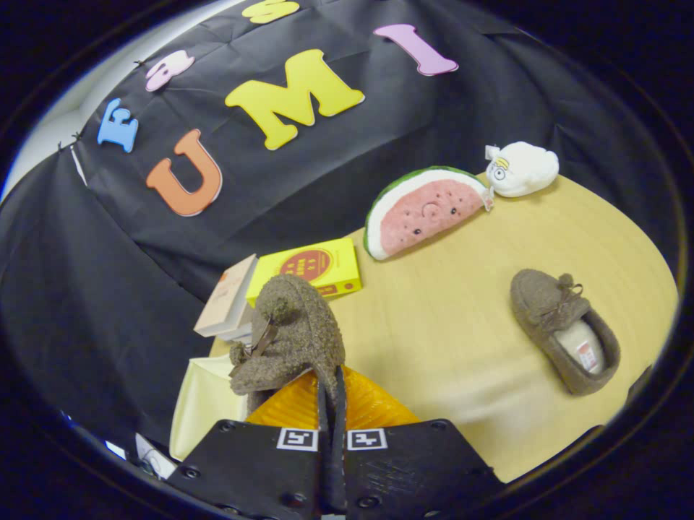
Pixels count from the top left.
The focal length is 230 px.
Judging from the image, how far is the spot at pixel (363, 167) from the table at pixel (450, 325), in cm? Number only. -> 58.4
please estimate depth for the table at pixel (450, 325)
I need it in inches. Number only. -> 12.6
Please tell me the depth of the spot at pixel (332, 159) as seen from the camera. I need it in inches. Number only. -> 26.0
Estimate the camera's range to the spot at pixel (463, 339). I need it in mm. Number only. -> 288
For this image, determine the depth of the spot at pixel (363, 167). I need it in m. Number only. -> 0.678
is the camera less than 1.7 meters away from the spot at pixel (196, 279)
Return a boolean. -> true
